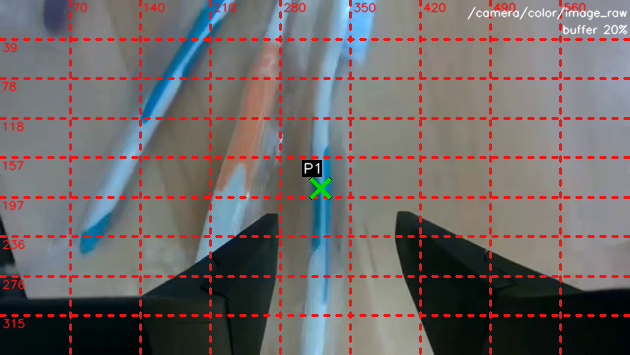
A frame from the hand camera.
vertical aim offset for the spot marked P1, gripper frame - 6 millimeters up.
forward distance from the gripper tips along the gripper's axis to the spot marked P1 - 21 millimeters.
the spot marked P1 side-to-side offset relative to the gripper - 8 millimeters to the left.
